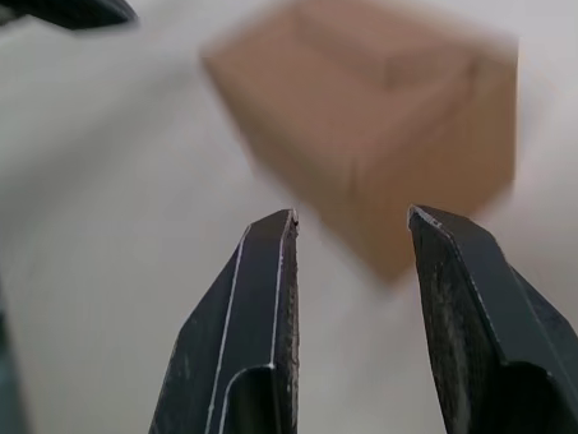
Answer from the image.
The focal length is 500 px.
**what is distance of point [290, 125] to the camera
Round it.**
0.16 metres.

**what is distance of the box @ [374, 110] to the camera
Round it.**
0.15 metres.

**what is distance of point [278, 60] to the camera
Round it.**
0.19 metres.

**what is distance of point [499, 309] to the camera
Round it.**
0.06 metres.

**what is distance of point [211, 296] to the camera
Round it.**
0.07 metres.

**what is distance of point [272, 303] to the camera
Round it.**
0.07 metres.

